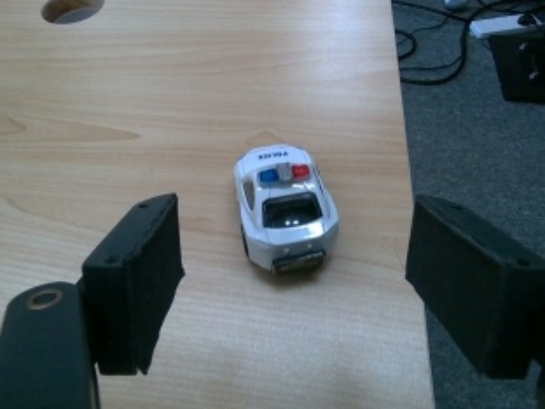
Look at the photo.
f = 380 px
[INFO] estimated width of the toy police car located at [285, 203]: 38 mm.
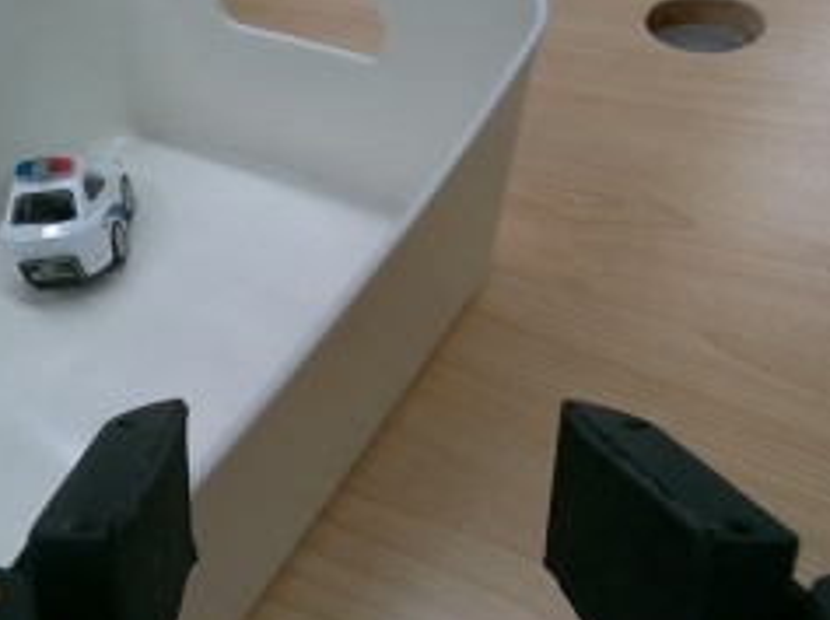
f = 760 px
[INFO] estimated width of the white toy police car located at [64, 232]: 45 mm.
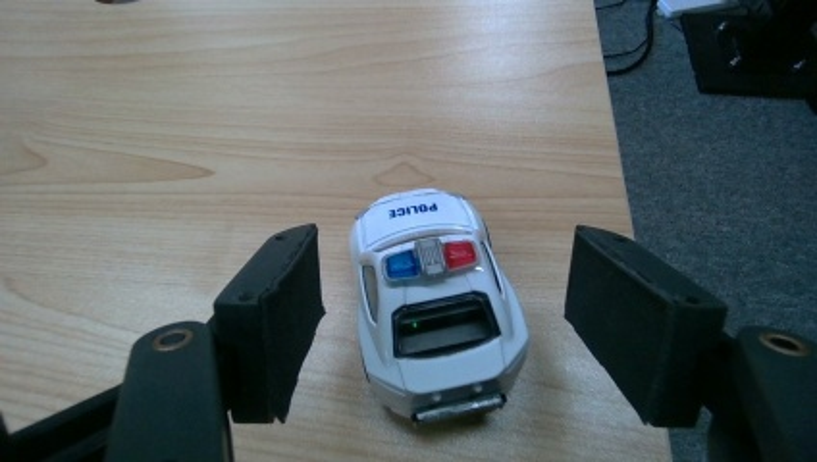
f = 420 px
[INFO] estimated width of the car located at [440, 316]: 39 mm.
